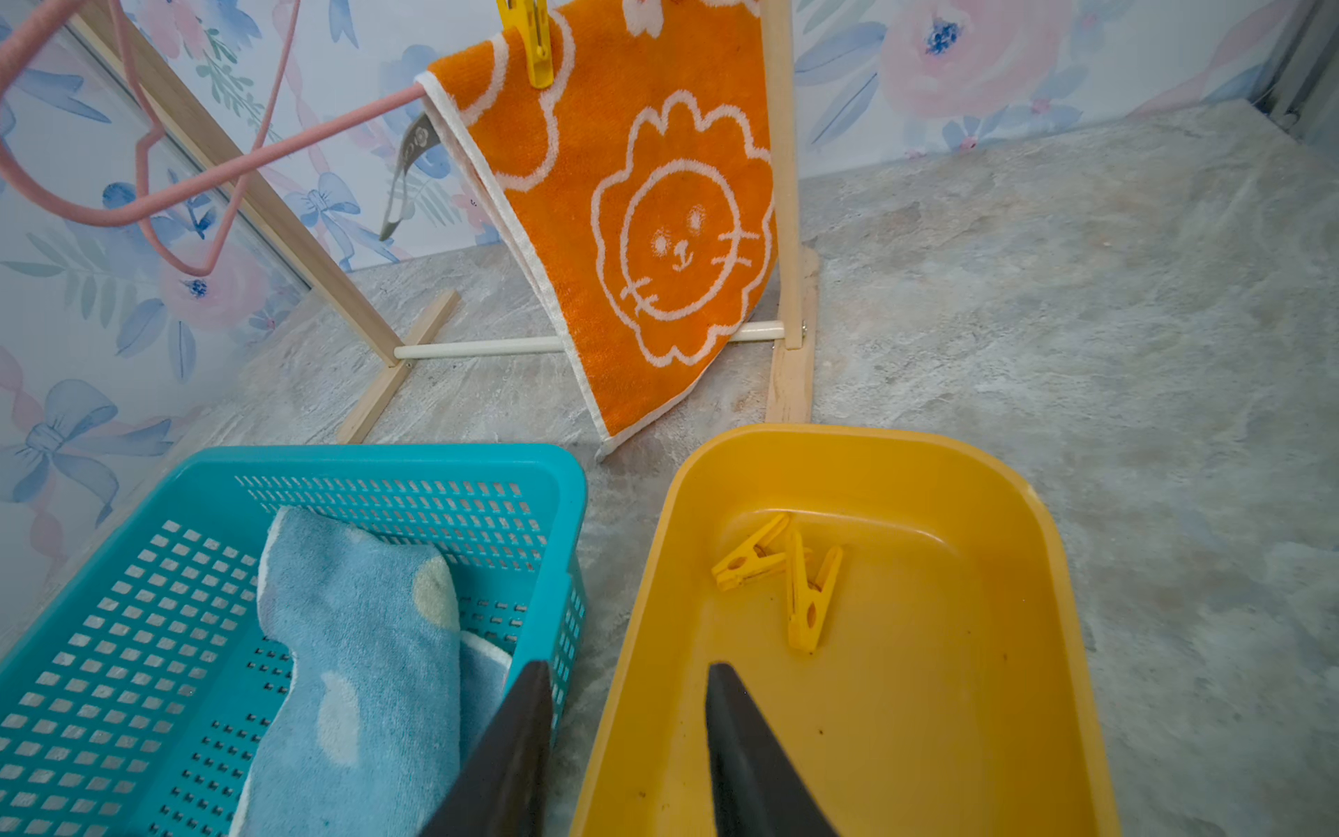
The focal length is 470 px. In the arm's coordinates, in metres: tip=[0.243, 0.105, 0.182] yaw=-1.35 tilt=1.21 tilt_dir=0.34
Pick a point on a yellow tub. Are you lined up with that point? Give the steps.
Yellow tub: at (869, 441)
Spot straight below the gripper: (753, 790)
Gap right in the picture ≈ 0.085 m
Gap up in the picture ≈ 0.127 m
Picture right, in the arm's axes = (cos(yaw), sin(yaw)) = (cos(-1.35), sin(-1.35)) = (0.219, -0.976)
Picture up, in the arm's axes = (-sin(yaw), cos(yaw)) = (0.976, 0.219)
Move = gap right × picture right + gap up × picture up = 0.085 × (0.219, -0.976) + 0.127 × (0.976, 0.219) = (0.143, -0.055) m
New position = tip + move = (0.243, 0.105) + (0.143, -0.055) = (0.386, 0.050) m
Length of the move = √(0.143² + (-0.055)²) = 0.153 m
Lined up (within 0.02 m)? 0.153 ≥ 0.02, so no
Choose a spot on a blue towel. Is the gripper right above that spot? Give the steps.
Blue towel: at (363, 637)
Spot straight below the gripper: (753, 790)
Gap right in the picture ≈ -0.196 m
Gap up in the picture ≈ 0.061 m
Picture right, in the arm's axes = (cos(yaw), sin(yaw)) = (cos(-1.35), sin(-1.35)) = (0.219, -0.976)
Picture up, in the arm's axes = (-sin(yaw), cos(yaw)) = (0.976, 0.219)
Move = gap right × picture right + gap up × picture up = -0.196 × (0.219, -0.976) + 0.061 × (0.976, 0.219) = (0.017, 0.205) m
New position = tip + move = (0.243, 0.105) + (0.017, 0.205) = (0.260, 0.310) m
Length of the move = √(0.017² + 0.205²) = 0.206 m
Lined up (within 0.02 m)? 0.206 ≥ 0.02, so no
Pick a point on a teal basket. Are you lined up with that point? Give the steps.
Teal basket: at (182, 471)
Spot straight below the gripper: (753, 790)
Gap right in the picture ≈ -0.382 m
Gap up in the picture ≈ 0.175 m
Picture right, in the arm's axes = (cos(yaw), sin(yaw)) = (cos(-1.35), sin(-1.35)) = (0.219, -0.976)
Picture up, in the arm's axes = (-sin(yaw), cos(yaw)) = (0.976, 0.219)
Move = gap right × picture right + gap up × picture up = -0.382 × (0.219, -0.976) + 0.175 × (0.976, 0.219) = (0.087, 0.411) m
New position = tip + move = (0.243, 0.105) + (0.087, 0.411) = (0.330, 0.516) m
Length of the move = √(0.087² + 0.411²) = 0.420 m
Lined up (within 0.02 m)? 0.420 ≥ 0.02, so no
